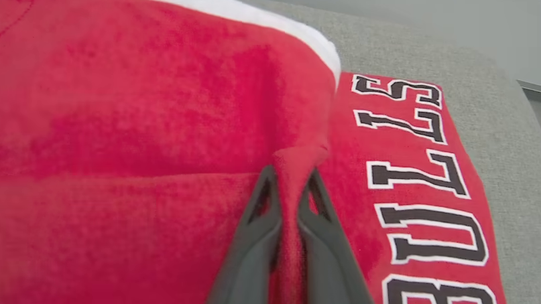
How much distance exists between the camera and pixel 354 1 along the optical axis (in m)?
0.553

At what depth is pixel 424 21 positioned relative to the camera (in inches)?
23.21

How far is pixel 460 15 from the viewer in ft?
1.865

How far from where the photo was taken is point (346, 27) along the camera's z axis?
265 mm
